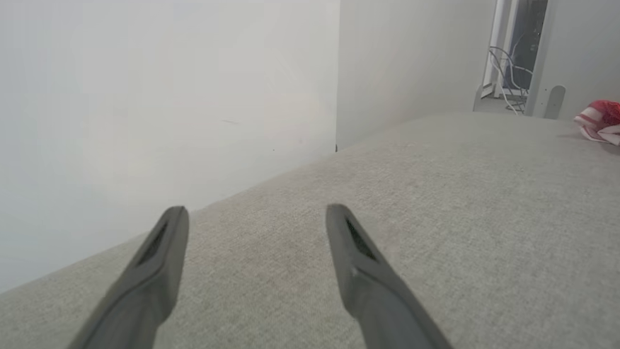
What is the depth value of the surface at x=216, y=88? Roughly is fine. 44 cm
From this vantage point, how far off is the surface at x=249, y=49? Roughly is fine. 47 cm
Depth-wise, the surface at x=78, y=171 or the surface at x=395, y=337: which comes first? the surface at x=395, y=337
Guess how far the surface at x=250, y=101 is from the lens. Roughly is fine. 49 cm
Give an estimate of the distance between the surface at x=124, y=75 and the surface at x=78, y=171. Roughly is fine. 11 cm
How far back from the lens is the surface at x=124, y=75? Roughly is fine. 34 cm
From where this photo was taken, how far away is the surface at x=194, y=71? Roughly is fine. 41 cm
